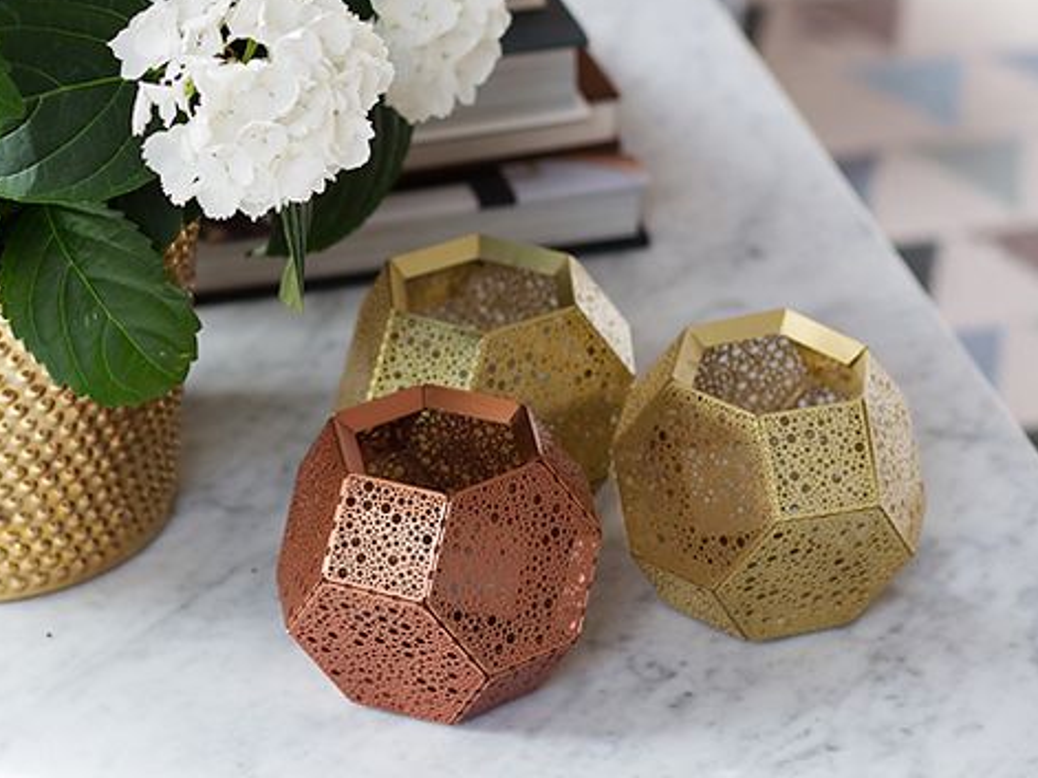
Can the hand, opened 0.05 metres, get around the copper geometric candle holder at 439,554?
Answer:
nope
how far away is the stack of book from the camera in this shot
A rough figure will do.
Answer:
1.7 metres
